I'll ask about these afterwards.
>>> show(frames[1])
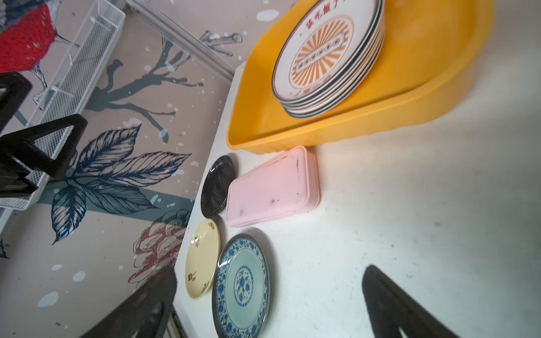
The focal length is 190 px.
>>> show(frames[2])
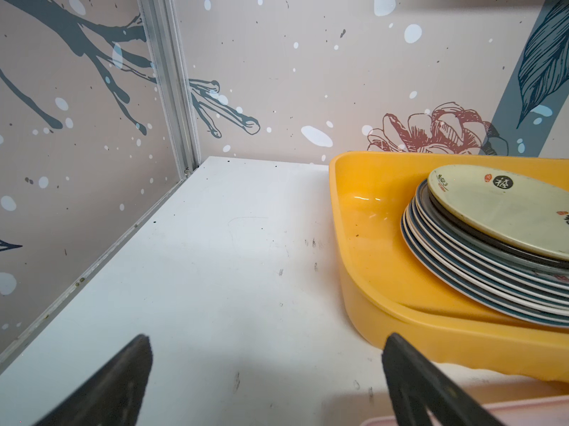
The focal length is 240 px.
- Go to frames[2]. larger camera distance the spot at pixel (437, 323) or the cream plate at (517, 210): The cream plate at (517, 210).
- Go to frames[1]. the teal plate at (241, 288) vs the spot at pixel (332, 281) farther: The teal plate at (241, 288).
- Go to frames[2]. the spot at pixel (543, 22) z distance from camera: 35.0 cm.
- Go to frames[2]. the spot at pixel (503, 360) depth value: 16.7 cm.
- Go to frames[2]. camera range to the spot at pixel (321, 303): 23.8 cm.
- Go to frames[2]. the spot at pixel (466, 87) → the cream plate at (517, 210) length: 23.1 cm.
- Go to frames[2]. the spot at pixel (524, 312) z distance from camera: 21.2 cm.
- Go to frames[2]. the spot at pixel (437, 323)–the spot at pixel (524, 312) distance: 12.4 cm.
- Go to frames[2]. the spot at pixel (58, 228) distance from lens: 27.3 cm.
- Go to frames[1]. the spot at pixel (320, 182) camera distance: 26.7 cm.
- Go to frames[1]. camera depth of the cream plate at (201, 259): 44.0 cm.
